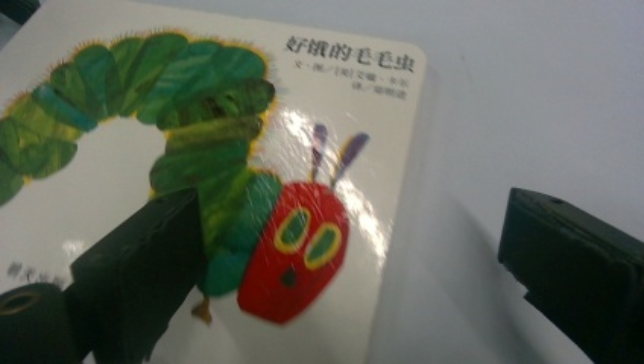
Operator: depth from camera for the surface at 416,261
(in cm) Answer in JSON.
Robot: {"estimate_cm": 10.6}
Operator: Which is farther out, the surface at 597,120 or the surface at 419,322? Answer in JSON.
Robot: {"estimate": "surface at 597,120"}
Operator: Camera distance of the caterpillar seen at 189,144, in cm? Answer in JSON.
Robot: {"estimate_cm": 11.6}
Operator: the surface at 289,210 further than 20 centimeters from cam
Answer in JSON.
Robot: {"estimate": false}
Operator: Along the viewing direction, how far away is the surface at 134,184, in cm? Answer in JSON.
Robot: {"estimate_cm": 11.1}
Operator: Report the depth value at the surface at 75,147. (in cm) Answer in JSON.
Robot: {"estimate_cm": 11.9}
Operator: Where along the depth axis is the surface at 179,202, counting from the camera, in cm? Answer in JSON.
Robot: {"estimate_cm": 7.9}
